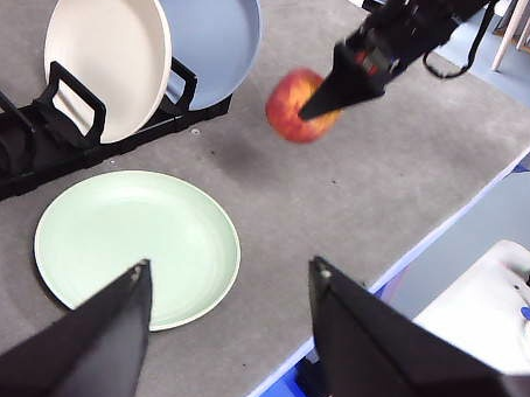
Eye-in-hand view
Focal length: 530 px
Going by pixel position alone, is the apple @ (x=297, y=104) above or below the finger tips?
Above.
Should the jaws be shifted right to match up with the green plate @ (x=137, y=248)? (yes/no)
No.
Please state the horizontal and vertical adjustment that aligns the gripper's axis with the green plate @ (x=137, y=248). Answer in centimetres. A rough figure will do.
10 centimetres left, 20 centimetres down.
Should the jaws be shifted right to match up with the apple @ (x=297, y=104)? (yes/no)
Yes.
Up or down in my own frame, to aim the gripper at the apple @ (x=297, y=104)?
Down.
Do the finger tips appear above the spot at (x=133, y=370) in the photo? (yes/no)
Yes.
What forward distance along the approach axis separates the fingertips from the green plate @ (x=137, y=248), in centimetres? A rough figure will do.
37 centimetres.
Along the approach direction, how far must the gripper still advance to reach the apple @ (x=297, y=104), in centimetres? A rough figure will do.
43 centimetres.
